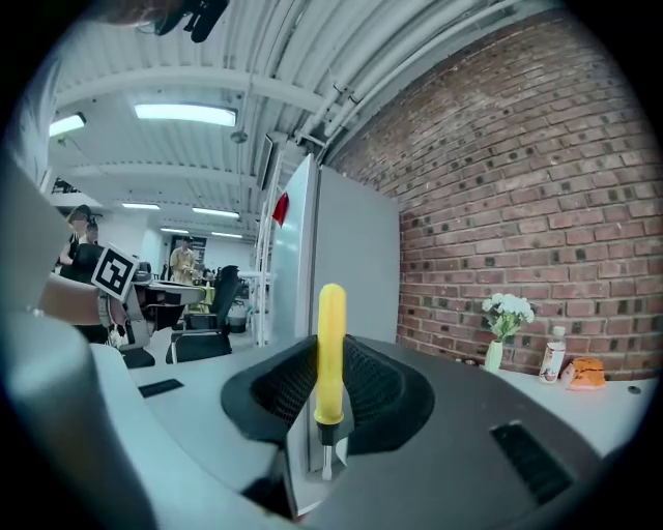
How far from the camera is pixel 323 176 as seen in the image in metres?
0.542

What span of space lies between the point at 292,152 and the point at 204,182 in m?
2.494

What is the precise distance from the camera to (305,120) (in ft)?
4.881

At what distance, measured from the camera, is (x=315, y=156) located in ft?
5.606

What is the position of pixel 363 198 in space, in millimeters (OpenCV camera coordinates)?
(142, -280, 649)

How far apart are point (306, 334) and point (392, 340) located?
488 mm

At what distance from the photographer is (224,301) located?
3.839ft

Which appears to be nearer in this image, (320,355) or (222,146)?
(320,355)

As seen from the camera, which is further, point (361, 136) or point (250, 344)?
point (250, 344)

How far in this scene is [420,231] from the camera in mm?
740

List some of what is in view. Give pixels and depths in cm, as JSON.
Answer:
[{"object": "yellow handle", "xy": [329, 352], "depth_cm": 10.1}]

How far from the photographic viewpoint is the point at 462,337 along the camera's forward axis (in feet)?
1.647

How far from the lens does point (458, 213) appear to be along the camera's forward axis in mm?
566

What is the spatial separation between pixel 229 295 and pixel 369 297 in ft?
3.549

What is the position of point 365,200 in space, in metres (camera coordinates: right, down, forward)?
(0.152, -0.274, 0.655)

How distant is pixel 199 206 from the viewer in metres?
3.698

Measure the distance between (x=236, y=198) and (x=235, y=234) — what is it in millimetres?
1123

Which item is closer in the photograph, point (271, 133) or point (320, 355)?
point (320, 355)
